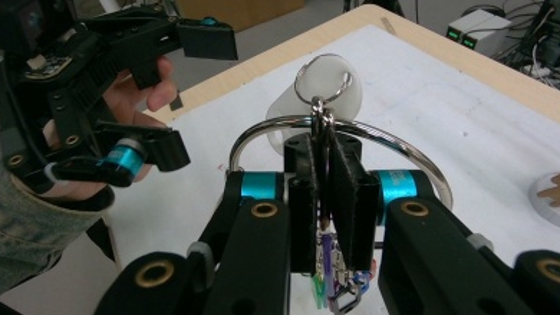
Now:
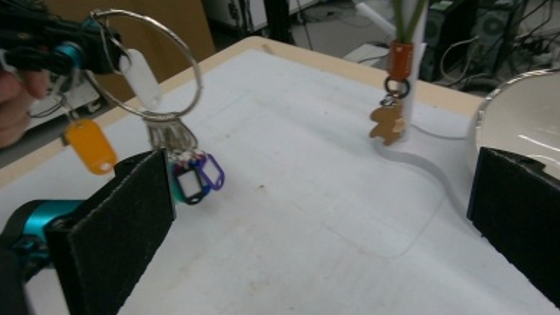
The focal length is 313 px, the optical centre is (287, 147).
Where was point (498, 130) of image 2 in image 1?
out of view
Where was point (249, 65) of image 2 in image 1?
[369, 47]
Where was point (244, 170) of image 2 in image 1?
hidden
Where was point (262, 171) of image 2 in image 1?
hidden
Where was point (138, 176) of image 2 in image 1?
on the gripper
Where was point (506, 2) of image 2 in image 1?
out of view
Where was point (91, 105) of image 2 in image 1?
hidden
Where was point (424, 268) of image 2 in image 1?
out of view
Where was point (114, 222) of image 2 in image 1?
on the gripper
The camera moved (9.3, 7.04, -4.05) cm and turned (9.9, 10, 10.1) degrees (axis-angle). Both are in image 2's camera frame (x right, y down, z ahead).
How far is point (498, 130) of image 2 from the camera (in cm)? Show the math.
In image 1: out of view, so can't triangulate
Depth: about 29.0 cm
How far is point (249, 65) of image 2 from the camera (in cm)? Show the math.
In image 1: (369, 47)
Lens distortion: small
Corrected for the turn = (369, 47) rotated by (-9.9, -10, -10.1) degrees = (298, 98)
Shift in x = 298 - 249 = 49 px
Pixels from centre = 298 - 287 = 11 px
Depth = (focal length * move right - pixels from centre * move ahead) / shift = (313 * 9.3 - 11 * (-4.05)) / 49 = (2910.9 - (-44.55)) / 49 = 2955.45 / 49 = 60.3 cm
